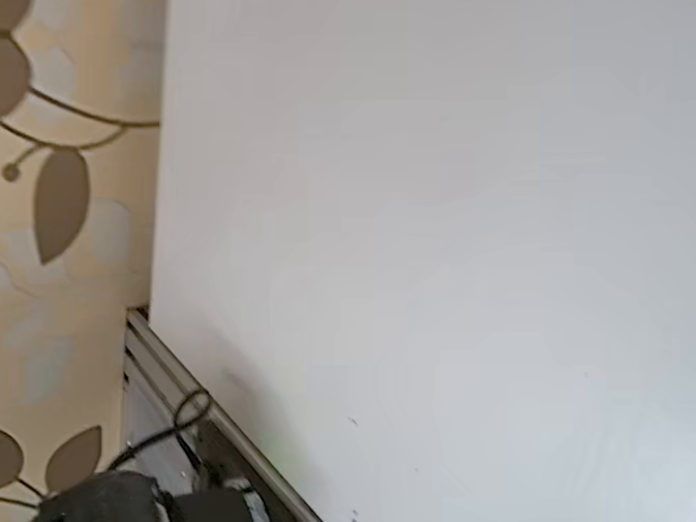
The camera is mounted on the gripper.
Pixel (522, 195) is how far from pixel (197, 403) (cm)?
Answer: Just about 35.2 centimeters.
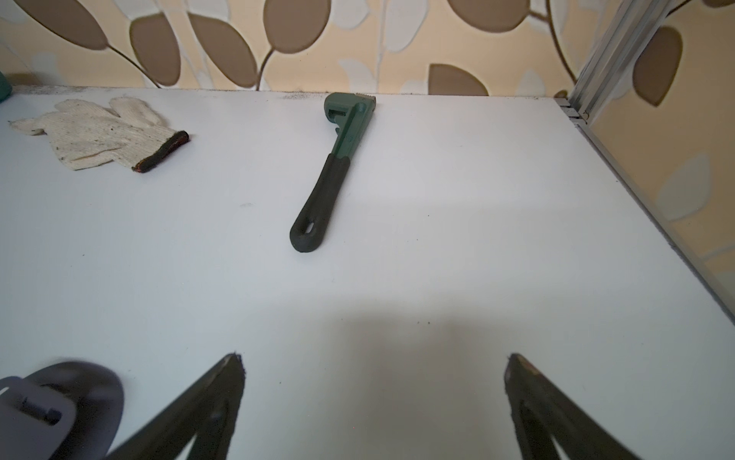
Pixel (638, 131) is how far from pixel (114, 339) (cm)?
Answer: Just about 53.9 centimeters.
